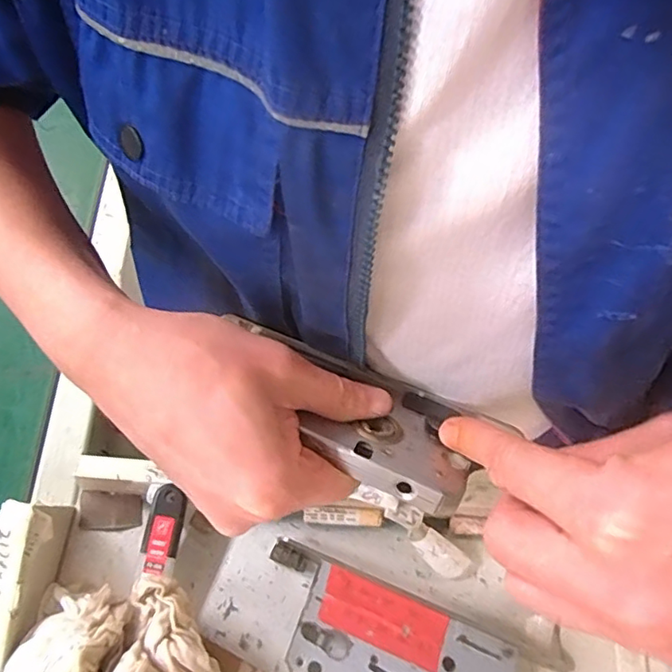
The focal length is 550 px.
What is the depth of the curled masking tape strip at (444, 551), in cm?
41.2
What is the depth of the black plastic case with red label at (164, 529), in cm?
40.0
